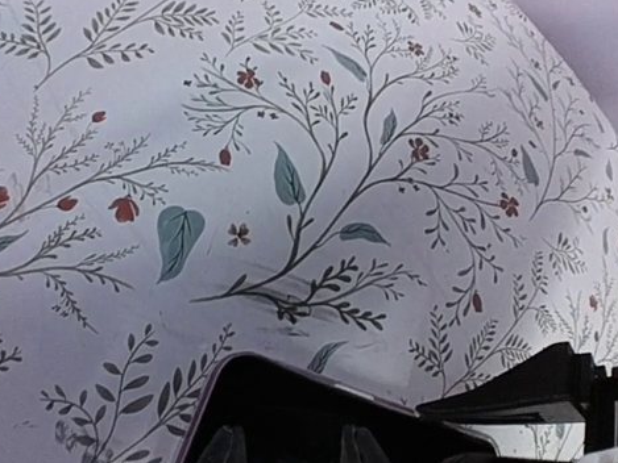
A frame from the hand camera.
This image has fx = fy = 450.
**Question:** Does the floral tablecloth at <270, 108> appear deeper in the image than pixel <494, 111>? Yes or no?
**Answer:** no

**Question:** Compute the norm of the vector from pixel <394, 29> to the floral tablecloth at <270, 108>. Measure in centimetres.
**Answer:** 13.4 centimetres

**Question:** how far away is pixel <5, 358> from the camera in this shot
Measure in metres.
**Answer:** 0.133 metres

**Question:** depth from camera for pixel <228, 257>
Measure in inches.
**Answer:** 7.3 inches

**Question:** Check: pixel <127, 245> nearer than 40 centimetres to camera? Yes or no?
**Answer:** yes

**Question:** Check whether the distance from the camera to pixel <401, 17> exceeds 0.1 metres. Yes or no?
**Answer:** yes

